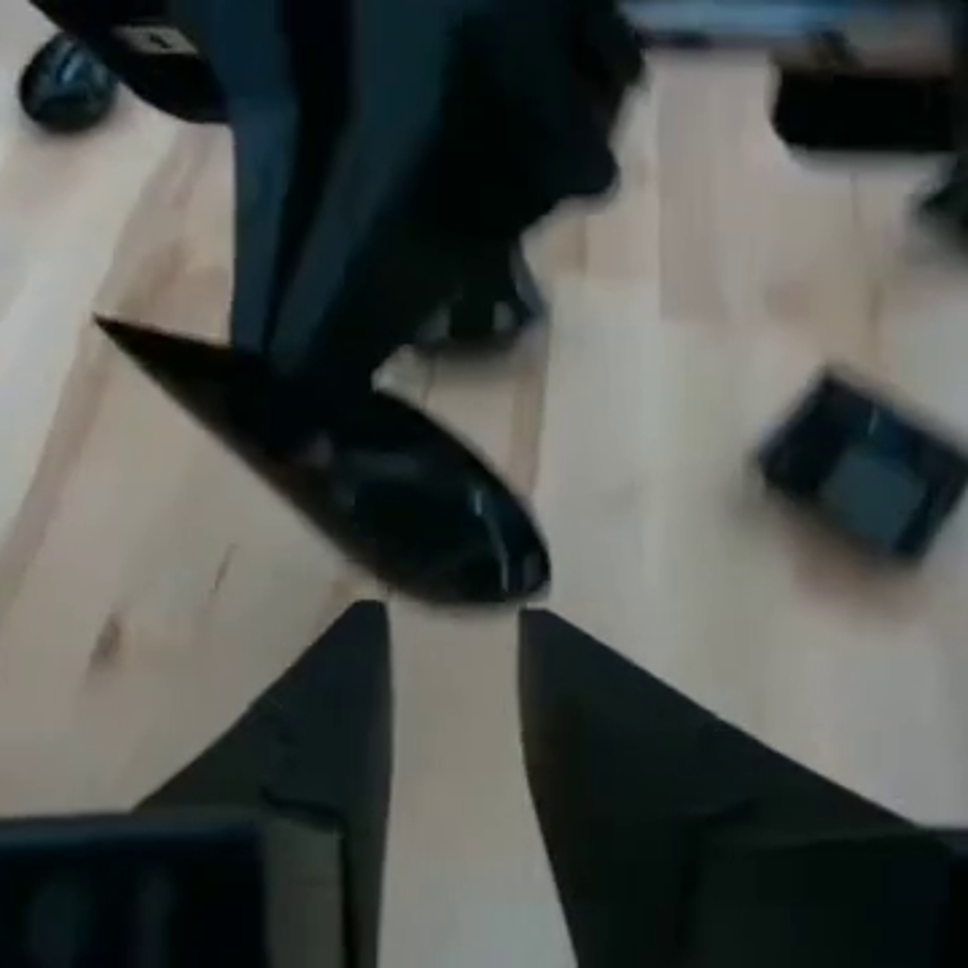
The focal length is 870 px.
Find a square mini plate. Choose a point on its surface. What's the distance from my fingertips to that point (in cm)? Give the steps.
Where the fingertips would meet: at (464, 645), depth ≈ 11.0 cm
Square mini plate: at (864, 461), depth ≈ 30.3 cm
Forward = object depth − fingertip depth = 30.3 − 11.0 = 19.3 cm
Right of the fingertips ≈ 15.8 cm
Down from the fingertips ≈ -3.0 cm
Total distance = √(forward² + right² + down²) = √(19.3² + 15.8² + (-3.0)²) = 25.1 cm
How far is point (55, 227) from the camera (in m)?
0.384
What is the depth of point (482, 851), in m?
0.238
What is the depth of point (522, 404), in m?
0.329
